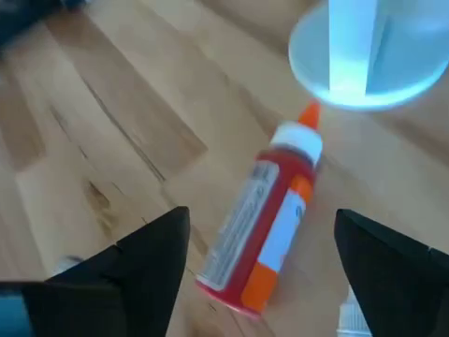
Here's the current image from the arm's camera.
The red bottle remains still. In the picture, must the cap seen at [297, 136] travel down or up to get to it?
down
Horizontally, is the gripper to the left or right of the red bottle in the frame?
right
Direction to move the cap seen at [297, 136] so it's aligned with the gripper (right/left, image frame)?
left
